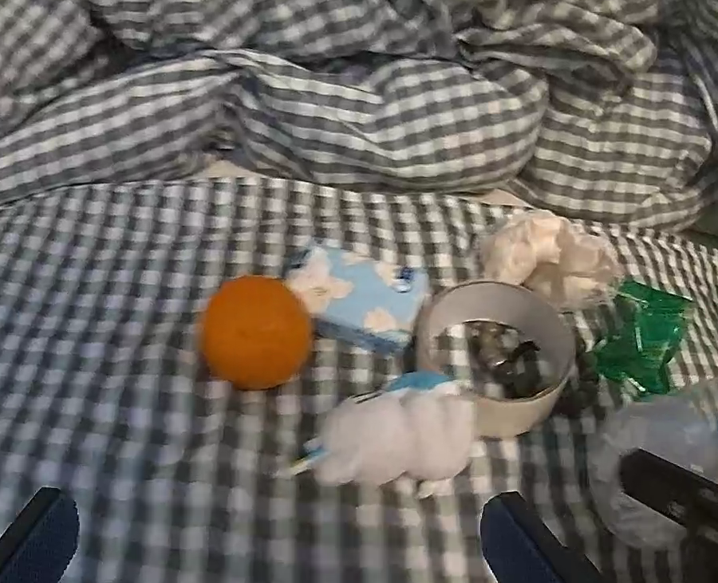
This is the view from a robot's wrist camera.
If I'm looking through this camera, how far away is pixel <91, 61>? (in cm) 34.0
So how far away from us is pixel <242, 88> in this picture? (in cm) 34.0
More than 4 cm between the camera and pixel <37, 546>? Yes.
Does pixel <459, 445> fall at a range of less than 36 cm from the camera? Yes.
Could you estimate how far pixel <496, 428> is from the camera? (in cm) 22.8
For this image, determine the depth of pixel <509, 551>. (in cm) 9.2
